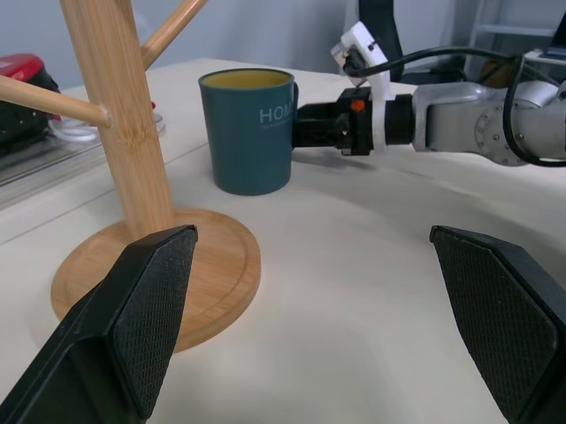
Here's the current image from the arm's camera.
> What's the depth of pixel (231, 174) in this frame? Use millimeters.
About 314 millimeters.
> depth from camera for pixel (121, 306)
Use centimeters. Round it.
6 centimeters, roughly.
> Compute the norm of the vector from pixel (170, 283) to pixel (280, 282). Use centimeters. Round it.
16 centimeters or so.
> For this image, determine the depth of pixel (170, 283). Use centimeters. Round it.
Pixel (170, 283) sits about 8 centimeters away.
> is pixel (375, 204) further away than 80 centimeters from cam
No
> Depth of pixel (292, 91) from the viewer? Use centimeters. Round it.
30 centimeters, roughly.
